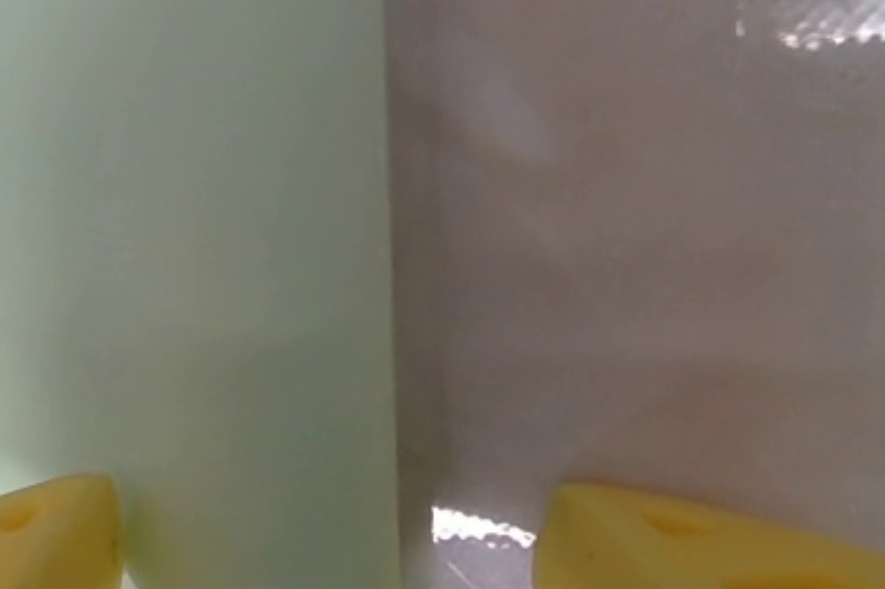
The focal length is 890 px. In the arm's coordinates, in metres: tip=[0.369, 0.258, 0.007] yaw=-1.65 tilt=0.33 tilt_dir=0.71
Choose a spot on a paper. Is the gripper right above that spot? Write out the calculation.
Paper: pixel (23, 127)
Going straight down, the gripper lands at: (345, 516)
Offset right in the picture ≈ -0.032 m
Offset up in the picture ≈ 0.041 m
Picture right, in the arm's axes = (cos(yaw), sin(yaw)) = (cos(-1.65), sin(-1.65)) = (-0.079, -0.997)
Picture up, in the arm's axes = (-sin(yaw), cos(yaw)) = (0.997, -0.079)
Move = offset right · picture right + offset up · picture up = -0.032 · (-0.079, -0.997) + 0.041 · (0.997, -0.079) = (0.043, 0.029) m
Goal = tip + move = (0.369, 0.258) + (0.043, 0.029) = (0.412, 0.287) m
Length of the move = √(0.043² + 0.029²) = 0.052 m
Lined up (within 0.02 m)? 0.052 ≥ 0.02, so no
